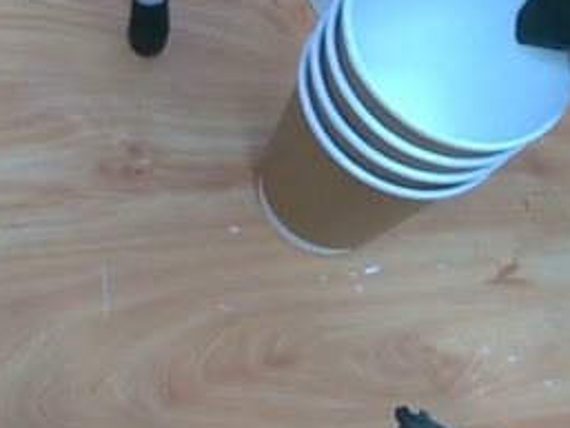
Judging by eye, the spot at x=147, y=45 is 46 centimeters from the camera.
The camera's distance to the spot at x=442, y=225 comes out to 50 centimeters.
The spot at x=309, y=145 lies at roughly 39 centimeters from the camera.
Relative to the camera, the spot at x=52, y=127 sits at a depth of 43 centimeters.
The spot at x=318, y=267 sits 46 centimeters from the camera.
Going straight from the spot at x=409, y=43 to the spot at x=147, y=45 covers 14 centimeters.
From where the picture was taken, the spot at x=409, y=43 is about 38 centimeters away.
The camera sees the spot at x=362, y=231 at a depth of 43 centimeters.
